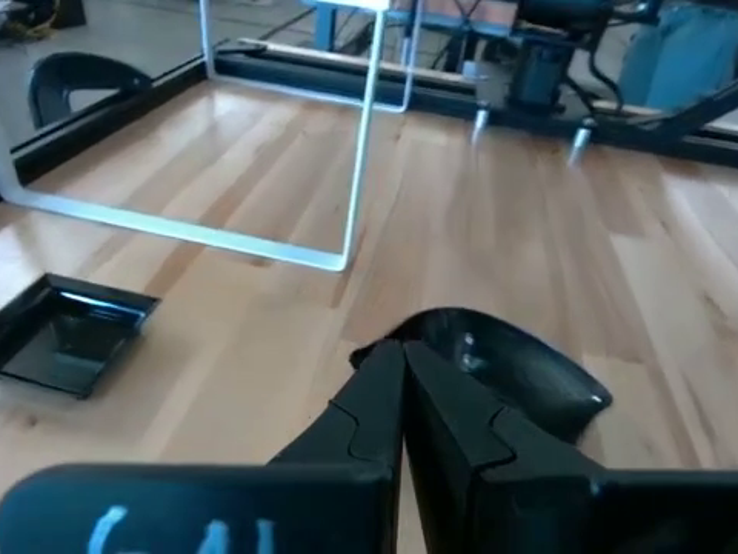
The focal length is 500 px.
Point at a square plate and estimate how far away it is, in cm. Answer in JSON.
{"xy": [60, 333], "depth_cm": 22.9}
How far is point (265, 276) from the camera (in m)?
0.289
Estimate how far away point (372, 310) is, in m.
0.277
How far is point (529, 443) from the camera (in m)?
0.063
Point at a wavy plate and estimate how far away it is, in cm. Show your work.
Location: (514, 362)
Edge pixels: (417, 313), (596, 416)
Size in pixels = √((596 − 417)² + (416 − 313)²) = 207 px
Physical size ≈ 8.8 cm
Distance = focal length × physical size ÷ size in pixels = 500 × 8.8 ÷ 207 = 21.3 cm
